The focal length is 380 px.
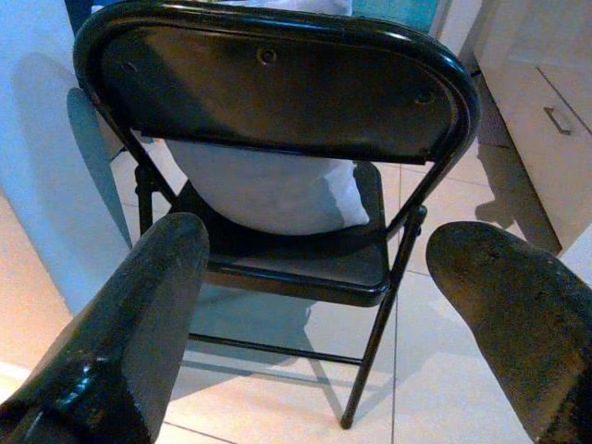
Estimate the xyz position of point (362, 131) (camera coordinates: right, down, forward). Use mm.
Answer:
(71, -93, 404)

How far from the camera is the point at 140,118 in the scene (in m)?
0.434

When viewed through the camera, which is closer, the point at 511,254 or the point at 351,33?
the point at 511,254

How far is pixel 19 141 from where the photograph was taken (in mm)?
346

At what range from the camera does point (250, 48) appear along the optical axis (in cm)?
32.9

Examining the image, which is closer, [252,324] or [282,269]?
[282,269]

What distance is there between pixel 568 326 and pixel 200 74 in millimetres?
368

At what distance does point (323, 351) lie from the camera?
0.867 meters

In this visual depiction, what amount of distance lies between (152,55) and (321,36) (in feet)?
0.536

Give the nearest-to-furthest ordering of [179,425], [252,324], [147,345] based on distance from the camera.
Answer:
[147,345] → [179,425] → [252,324]

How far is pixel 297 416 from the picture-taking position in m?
0.753

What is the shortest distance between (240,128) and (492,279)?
376mm

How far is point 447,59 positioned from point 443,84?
0.91 inches

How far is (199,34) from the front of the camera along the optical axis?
0.326 meters

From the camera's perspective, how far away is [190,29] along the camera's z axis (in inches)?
12.72

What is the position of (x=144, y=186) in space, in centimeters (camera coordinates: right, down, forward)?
(-22.3, -4.6, 55.2)

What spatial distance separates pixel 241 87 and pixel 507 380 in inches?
13.72

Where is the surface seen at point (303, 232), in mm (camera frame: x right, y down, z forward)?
(13, 24, 613)

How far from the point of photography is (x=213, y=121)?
422mm

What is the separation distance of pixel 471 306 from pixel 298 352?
68.7cm

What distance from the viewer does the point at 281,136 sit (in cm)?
42.6

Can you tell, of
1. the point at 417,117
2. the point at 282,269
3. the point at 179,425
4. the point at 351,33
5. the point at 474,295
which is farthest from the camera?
the point at 179,425

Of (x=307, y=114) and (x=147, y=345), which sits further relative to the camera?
(x=307, y=114)
